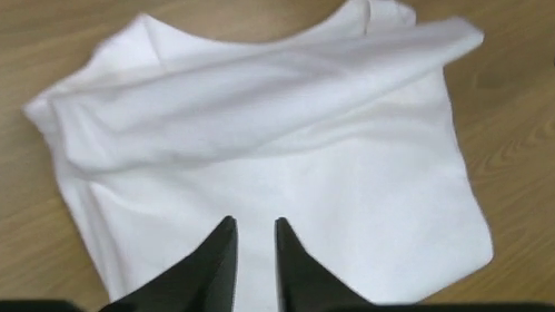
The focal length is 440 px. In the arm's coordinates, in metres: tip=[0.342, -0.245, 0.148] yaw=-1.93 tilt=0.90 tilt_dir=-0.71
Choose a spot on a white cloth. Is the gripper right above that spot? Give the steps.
White cloth: at (362, 201)
Where the gripper would land: (187, 198)
Gap right in the picture ≈ 0.107 m
Gap up in the picture ≈ -0.005 m
Picture right, in the arm's axes = (cos(yaw), sin(yaw)) = (cos(-1.93), sin(-1.93)) = (-0.352, -0.936)
Picture up, in the arm's axes = (-sin(yaw), cos(yaw)) = (0.936, -0.352)
Move = gap right × picture right + gap up × picture up = 0.107 × (-0.352, -0.936) + (-0.005) × (0.936, -0.352) = (-0.042, -0.098) m
Goal = tip + move = (0.342, -0.245) + (-0.042, -0.098) = (0.300, -0.343) m
Distance to move = √((-0.042)² + (-0.098)²) = 0.107 m
Lined up (within 0.02 m)? 0.107 ≥ 0.02, so no
